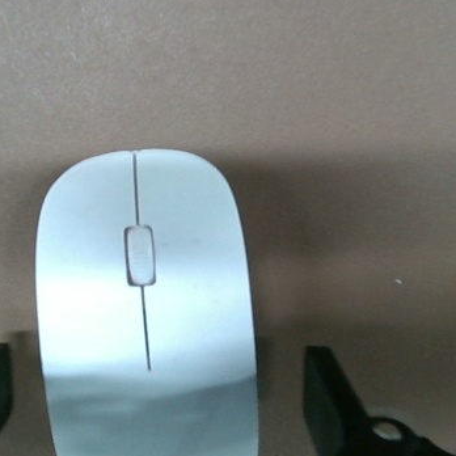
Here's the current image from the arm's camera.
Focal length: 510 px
Up or down, going by the wrist camera, to point the end effector at the mouse? Answer in a sentence.
Answer:
The answer is up.
